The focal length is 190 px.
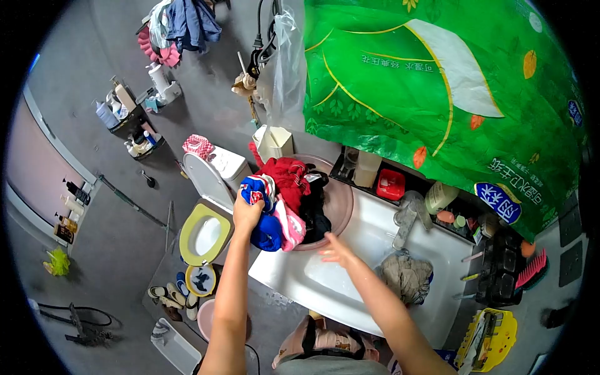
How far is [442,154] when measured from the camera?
0.29m

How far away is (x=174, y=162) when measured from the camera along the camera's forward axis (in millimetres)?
1227

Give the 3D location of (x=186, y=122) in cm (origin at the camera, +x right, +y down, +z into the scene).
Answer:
(-71.0, -41.8, 99.8)

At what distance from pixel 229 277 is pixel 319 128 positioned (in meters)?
0.37

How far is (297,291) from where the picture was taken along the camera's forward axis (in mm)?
580

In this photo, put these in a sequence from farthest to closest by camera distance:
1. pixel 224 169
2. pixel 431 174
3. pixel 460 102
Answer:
1. pixel 224 169
2. pixel 431 174
3. pixel 460 102

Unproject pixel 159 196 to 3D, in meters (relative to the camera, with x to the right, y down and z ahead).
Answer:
(-1.134, 0.060, 1.252)

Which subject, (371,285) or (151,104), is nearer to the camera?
(371,285)

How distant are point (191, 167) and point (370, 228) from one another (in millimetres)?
1000

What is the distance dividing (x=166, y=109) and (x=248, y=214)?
1112mm

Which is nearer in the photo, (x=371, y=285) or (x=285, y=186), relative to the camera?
(x=371, y=285)

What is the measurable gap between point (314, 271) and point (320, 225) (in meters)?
0.22

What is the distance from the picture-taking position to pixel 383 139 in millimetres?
337

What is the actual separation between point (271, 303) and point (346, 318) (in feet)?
2.91

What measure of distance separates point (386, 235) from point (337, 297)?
30.7cm

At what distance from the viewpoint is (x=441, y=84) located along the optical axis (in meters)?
0.19

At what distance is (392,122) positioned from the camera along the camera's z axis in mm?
290

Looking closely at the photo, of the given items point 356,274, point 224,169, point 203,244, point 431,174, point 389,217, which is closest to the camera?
point 431,174

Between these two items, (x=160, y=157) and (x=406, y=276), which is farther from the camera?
(x=160, y=157)

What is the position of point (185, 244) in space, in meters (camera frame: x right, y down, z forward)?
(-0.775, 0.376, 1.092)

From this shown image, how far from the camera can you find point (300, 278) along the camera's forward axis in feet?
2.04

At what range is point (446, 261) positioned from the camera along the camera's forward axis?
57.7 centimetres

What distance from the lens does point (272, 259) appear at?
2.090 feet
